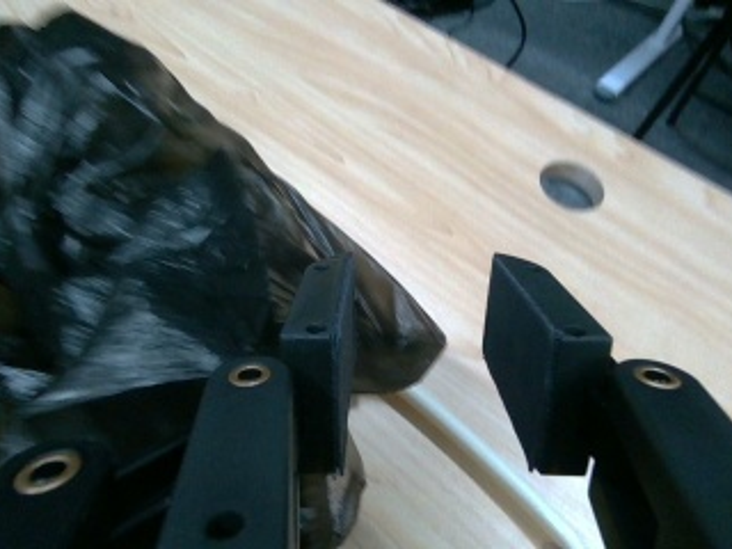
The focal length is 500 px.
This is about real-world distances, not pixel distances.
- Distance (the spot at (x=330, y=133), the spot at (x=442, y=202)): 0.104 m.
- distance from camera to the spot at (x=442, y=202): 0.356 m.
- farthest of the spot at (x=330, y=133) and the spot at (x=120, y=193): The spot at (x=330, y=133).
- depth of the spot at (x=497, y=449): 0.266 m.
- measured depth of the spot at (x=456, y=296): 0.315 m.
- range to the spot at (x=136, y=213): 0.125 m.
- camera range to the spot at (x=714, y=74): 1.506 m.
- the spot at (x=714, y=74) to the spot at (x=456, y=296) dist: 1.688 m.
